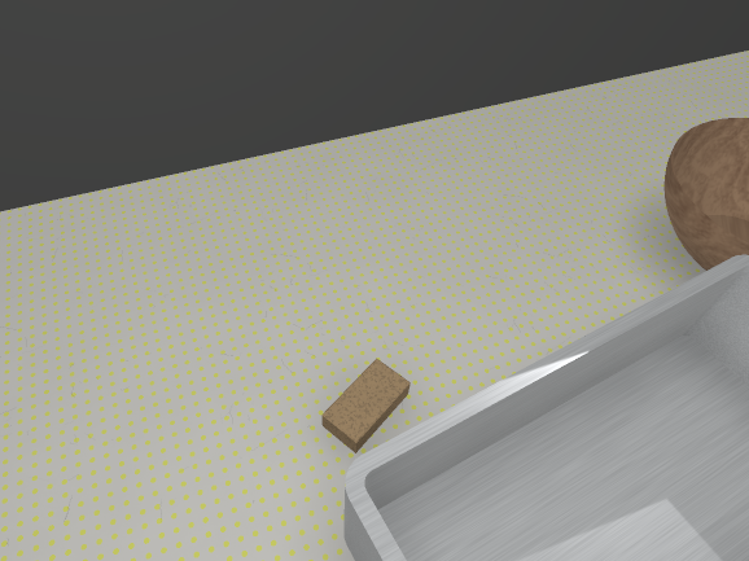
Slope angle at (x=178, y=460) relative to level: 0 deg
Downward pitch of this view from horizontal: 50 deg
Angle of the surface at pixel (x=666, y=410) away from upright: 90 deg
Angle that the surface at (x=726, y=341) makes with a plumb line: 0 deg
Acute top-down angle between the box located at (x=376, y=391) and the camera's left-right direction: 51 deg
